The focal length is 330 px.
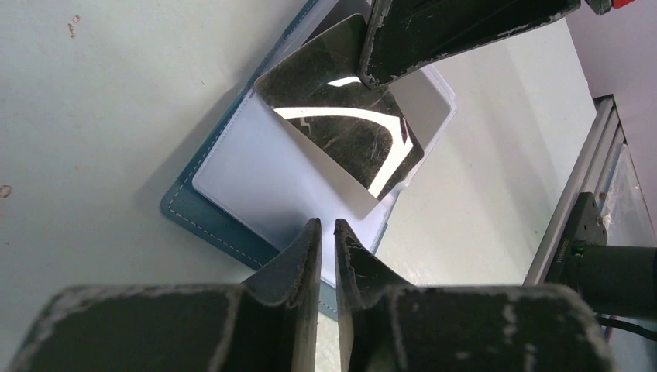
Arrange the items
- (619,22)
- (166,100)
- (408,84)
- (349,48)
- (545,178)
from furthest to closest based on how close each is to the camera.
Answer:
(619,22) > (545,178) > (408,84) > (349,48) > (166,100)

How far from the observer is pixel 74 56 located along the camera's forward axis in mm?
111

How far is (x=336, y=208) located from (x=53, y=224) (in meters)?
0.10

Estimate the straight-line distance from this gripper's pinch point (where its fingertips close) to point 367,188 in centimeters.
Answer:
3.2

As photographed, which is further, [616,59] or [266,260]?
[616,59]

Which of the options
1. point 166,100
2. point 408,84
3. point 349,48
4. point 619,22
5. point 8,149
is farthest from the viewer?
point 619,22

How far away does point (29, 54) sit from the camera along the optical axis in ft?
0.34

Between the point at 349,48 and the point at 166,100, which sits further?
the point at 349,48

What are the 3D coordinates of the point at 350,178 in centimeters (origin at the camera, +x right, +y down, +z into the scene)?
(1.0, -0.4, 16.1)

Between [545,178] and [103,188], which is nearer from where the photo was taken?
[103,188]

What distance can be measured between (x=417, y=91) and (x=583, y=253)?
0.834 ft

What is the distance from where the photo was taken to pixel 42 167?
0.340 feet

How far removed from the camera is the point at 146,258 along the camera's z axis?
11.8cm

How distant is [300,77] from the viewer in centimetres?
14.4

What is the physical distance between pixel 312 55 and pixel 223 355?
0.445 feet

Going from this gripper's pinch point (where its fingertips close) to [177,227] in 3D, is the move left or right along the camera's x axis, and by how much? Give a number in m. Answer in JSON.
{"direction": "left", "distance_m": 0.056}

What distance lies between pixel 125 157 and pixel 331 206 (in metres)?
0.09

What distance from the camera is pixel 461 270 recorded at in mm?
228

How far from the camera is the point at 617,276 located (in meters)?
0.28

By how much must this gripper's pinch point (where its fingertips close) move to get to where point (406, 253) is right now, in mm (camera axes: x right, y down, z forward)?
(47, 22, 48)

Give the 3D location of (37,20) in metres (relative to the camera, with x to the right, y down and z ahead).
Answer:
(-0.094, -0.054, 0.107)

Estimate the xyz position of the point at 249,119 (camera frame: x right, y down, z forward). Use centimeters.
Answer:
(-3.3, -2.7, 13.5)

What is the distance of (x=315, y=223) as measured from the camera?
13.7 centimetres

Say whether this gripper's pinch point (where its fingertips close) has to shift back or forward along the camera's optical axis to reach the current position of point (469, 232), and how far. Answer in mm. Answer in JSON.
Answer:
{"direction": "forward", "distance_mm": 90}

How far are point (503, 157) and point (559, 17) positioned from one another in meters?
0.19

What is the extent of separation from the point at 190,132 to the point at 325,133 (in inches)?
2.23

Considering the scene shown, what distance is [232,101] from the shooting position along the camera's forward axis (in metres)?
0.14
